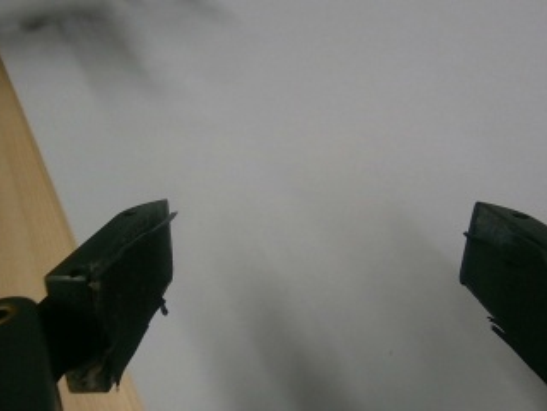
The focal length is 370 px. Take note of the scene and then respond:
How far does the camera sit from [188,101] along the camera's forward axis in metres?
0.251

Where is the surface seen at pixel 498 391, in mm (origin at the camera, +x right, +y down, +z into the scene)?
(85, 70, 138)

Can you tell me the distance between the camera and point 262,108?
0.240 m

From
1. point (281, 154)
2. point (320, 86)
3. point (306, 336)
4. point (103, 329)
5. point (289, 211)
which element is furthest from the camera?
point (320, 86)

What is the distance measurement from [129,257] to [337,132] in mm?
171

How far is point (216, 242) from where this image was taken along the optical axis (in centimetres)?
18.8

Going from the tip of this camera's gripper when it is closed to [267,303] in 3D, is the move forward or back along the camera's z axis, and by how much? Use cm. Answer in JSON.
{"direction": "forward", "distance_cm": 5.4}

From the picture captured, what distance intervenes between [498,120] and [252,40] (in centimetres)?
18.2

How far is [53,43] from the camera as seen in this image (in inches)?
12.23

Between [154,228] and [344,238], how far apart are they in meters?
0.115

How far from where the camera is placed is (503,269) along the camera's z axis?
8.0 centimetres

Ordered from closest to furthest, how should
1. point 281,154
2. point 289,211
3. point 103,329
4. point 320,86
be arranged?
point 103,329
point 289,211
point 281,154
point 320,86

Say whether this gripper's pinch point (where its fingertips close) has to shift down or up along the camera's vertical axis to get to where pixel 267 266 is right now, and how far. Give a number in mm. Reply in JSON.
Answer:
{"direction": "down", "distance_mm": 23}

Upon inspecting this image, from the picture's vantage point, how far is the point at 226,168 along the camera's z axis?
0.214m

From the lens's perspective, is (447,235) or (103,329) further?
(447,235)

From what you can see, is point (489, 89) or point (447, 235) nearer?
point (447, 235)

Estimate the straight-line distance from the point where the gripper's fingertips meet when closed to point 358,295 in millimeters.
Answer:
68

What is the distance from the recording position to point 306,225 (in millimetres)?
188

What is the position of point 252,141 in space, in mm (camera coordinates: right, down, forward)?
(-13, -39, 225)

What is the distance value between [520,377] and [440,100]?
159 millimetres

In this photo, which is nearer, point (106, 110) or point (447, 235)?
point (447, 235)

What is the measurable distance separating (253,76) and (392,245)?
15.5 cm

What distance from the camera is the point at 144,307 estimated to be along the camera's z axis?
80 millimetres

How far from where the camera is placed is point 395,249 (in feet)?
0.575

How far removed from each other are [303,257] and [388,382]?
0.209 feet

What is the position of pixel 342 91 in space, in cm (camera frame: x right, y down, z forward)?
(4.5, -7.4, 24.2)

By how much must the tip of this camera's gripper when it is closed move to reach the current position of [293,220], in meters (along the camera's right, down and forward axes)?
(0.000, 0.001, 0.078)
